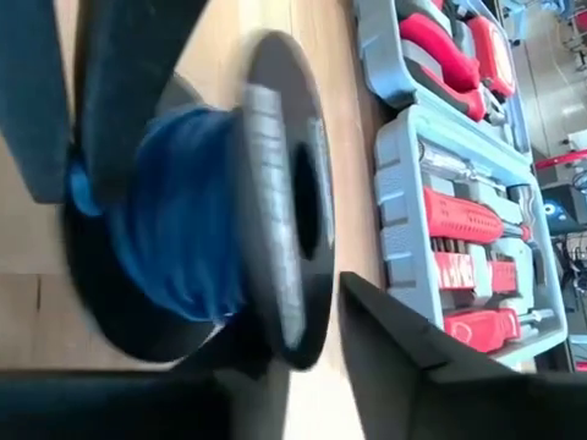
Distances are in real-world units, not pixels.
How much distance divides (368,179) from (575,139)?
5135 millimetres

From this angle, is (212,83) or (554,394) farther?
(212,83)

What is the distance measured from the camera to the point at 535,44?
406.8cm

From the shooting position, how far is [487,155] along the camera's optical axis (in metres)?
0.25

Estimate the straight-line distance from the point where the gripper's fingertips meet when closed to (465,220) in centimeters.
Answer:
12.5

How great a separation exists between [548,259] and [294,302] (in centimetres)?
26.9

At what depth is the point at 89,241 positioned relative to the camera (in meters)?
0.09

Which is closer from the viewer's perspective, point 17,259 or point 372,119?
point 17,259

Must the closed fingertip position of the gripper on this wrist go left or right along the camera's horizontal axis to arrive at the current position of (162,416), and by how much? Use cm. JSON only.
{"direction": "left", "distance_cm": 1.8}

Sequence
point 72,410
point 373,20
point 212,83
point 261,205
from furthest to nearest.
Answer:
point 373,20 → point 212,83 → point 261,205 → point 72,410

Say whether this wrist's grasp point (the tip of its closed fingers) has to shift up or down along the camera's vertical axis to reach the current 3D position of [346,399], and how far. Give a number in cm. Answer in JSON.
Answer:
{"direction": "down", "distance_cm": 4.6}

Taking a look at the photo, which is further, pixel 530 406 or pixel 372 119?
pixel 372 119

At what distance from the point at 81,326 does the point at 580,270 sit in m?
3.57

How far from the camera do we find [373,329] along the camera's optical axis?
73 mm

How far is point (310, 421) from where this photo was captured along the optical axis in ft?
0.40

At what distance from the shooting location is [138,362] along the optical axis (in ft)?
0.31

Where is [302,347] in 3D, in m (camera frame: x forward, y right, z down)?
(0.073, 0.002, 0.024)

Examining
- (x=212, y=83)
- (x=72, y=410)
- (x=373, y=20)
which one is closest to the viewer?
(x=72, y=410)

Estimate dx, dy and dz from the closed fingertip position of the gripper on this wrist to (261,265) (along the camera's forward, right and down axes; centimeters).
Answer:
(-3.8, -1.3, -1.0)

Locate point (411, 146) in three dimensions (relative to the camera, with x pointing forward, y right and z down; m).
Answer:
(0.181, 0.054, -0.034)

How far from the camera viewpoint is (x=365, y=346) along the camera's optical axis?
0.08 meters

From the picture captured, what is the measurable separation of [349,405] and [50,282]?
107 mm

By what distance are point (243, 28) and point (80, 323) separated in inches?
4.47

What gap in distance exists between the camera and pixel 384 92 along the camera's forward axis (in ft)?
0.66

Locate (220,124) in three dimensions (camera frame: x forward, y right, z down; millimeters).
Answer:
(83, -16, -21)

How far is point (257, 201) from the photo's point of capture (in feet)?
0.23

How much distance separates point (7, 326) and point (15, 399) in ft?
0.17
